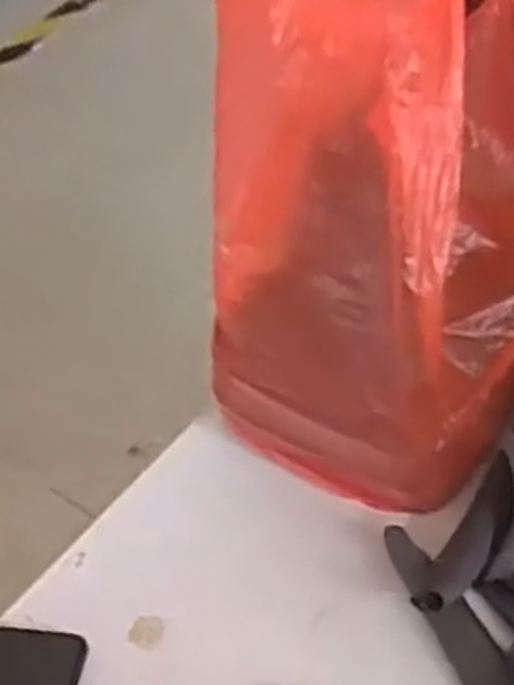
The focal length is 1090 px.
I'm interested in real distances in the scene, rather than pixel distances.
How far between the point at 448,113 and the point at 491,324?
161 millimetres

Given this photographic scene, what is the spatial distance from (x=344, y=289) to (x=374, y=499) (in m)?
0.16

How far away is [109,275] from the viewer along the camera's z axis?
2.70m

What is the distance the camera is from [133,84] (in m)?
2.66

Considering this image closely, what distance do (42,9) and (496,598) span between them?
2254 millimetres

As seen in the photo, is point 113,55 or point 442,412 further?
point 113,55

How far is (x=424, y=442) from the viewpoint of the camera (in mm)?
687

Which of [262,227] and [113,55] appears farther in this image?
[113,55]

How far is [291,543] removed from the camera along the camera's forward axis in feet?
2.50

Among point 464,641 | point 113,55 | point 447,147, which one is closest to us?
point 447,147

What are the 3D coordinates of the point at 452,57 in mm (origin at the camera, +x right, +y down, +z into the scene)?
(107, -152, 615)

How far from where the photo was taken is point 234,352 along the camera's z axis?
2.481 ft

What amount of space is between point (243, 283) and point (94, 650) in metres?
0.27

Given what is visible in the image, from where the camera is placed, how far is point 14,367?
2637 mm

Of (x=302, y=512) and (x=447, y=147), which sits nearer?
(x=447, y=147)

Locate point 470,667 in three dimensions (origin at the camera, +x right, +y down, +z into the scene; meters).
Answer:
(0.137, 0.209, 0.675)

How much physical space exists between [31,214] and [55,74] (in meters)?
0.31

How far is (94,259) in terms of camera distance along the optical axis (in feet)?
8.82

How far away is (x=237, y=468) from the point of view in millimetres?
800

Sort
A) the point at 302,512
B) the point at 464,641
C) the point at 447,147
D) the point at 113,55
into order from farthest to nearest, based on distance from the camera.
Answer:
the point at 113,55 → the point at 302,512 → the point at 464,641 → the point at 447,147

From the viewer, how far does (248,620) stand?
0.74 meters

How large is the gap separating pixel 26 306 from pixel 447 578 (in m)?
2.08

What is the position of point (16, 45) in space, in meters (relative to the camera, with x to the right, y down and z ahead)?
(-0.516, -0.636, 2.618)
